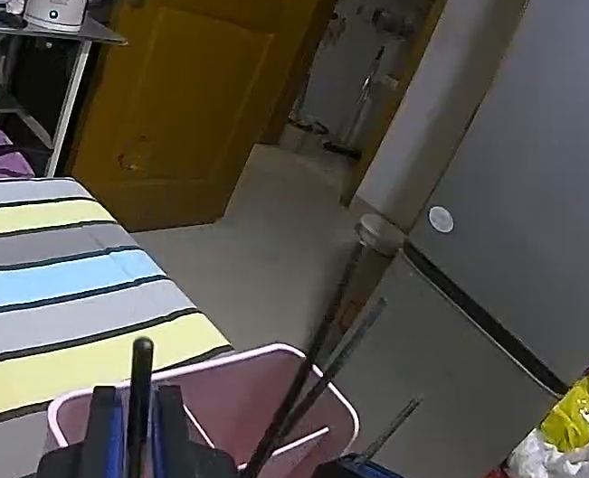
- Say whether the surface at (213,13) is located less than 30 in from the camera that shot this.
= No
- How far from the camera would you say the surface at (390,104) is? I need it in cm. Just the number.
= 313.8
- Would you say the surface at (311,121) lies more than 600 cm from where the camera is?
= No
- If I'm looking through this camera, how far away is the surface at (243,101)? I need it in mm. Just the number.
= 2012
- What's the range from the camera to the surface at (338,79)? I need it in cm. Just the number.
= 391.0
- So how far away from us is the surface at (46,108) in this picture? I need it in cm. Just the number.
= 144.4
